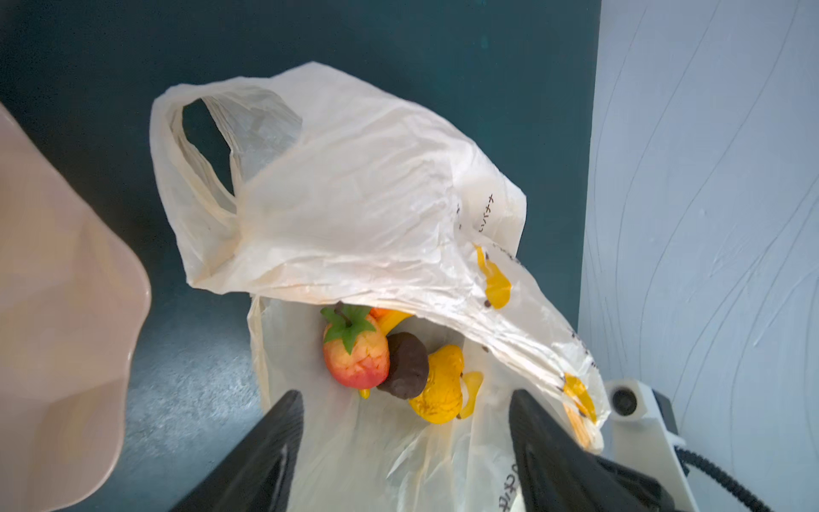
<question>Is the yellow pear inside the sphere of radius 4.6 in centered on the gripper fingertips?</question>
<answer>No</answer>
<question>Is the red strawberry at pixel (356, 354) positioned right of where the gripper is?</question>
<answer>No</answer>
